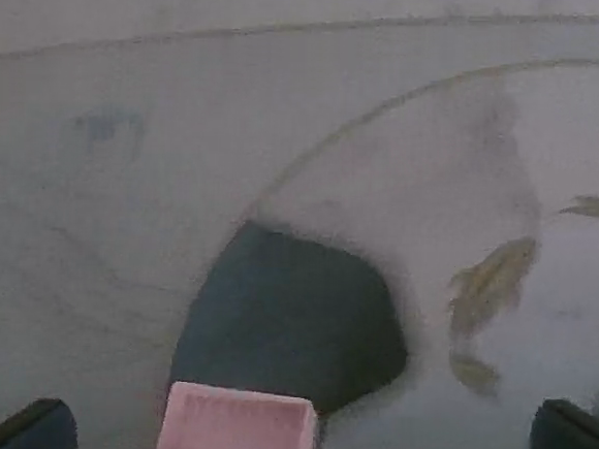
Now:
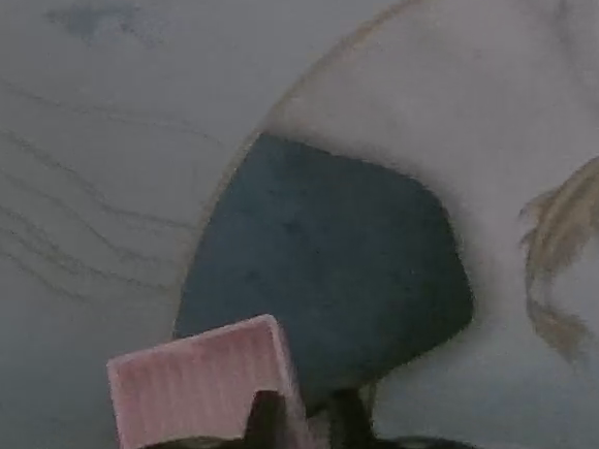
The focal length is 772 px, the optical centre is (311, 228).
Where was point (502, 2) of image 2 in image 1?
[441, 115]
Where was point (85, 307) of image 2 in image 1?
[95, 357]
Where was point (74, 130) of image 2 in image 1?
[92, 217]
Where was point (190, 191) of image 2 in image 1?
[184, 267]
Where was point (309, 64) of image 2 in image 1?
[282, 167]
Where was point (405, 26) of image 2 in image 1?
[361, 136]
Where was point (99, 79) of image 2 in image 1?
[114, 177]
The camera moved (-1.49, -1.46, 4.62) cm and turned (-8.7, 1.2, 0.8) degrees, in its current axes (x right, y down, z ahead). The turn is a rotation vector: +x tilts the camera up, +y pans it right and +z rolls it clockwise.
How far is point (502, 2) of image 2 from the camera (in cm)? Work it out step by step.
Match in image 1: (441, 115)
Lens distortion: too large to triangulate
Estimated depth ~ 20.2 cm
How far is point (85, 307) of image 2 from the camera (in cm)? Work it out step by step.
Match in image 1: (95, 357)
Lens distortion: too large to triangulate
Estimated depth ~ 19.7 cm
